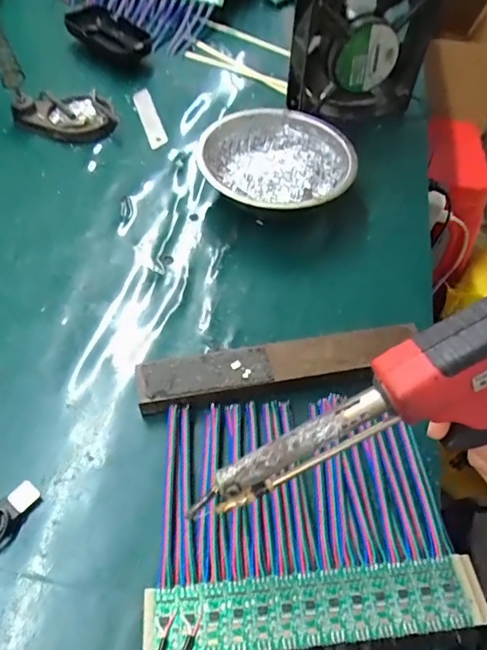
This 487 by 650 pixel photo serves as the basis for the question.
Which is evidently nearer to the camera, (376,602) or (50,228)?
(376,602)

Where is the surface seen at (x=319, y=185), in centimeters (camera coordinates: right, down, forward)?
(6.4, -11.8, 42.5)

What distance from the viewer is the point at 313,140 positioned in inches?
17.85

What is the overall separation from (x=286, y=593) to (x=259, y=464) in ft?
0.263

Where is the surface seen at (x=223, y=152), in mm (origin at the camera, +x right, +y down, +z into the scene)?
(-17, -154, 449)

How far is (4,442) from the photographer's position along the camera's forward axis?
305 millimetres

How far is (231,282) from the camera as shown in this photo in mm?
386

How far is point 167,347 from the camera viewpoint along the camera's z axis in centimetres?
34.1

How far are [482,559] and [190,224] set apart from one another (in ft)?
1.175

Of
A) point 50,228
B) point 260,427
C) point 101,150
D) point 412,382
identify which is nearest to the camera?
point 412,382

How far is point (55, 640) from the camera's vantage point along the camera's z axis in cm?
24.6

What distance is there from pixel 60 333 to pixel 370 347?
21.0cm

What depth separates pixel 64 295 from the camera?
370mm

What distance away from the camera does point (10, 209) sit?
42.3 cm

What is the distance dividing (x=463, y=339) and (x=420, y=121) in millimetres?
401

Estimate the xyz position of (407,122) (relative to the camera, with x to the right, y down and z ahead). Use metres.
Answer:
(0.171, -0.211, 0.524)

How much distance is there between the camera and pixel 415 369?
214mm

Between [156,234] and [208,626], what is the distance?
27.7 cm

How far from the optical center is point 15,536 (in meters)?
0.276

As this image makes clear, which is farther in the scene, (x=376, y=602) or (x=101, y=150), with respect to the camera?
(x=101, y=150)

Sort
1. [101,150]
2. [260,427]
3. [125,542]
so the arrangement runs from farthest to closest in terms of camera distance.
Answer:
1. [101,150]
2. [260,427]
3. [125,542]

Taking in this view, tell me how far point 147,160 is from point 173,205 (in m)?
0.075

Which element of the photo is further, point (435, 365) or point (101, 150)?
point (101, 150)
